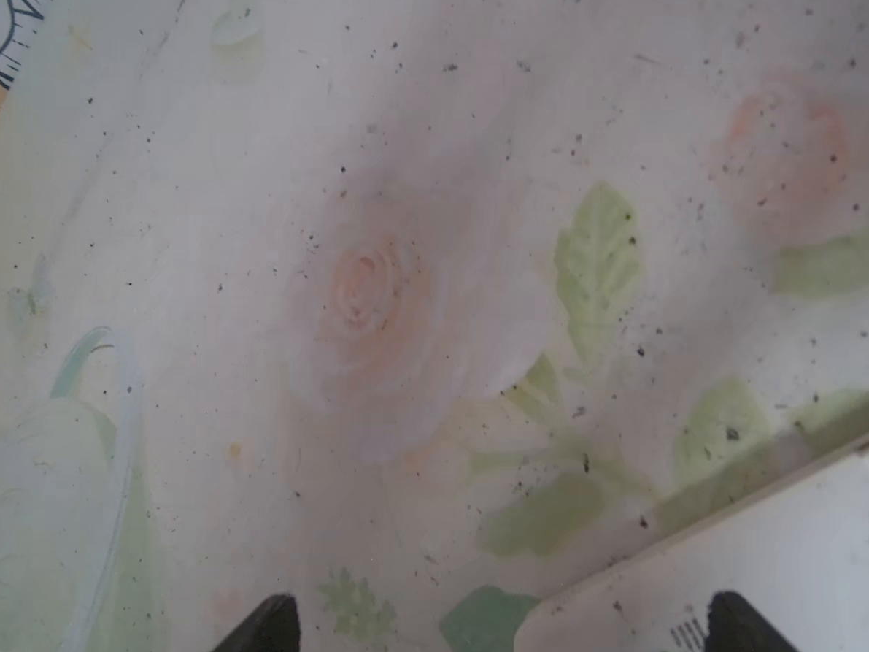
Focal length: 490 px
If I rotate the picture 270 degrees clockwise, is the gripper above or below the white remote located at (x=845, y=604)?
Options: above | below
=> below
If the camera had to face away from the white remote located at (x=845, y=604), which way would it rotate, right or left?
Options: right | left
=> left
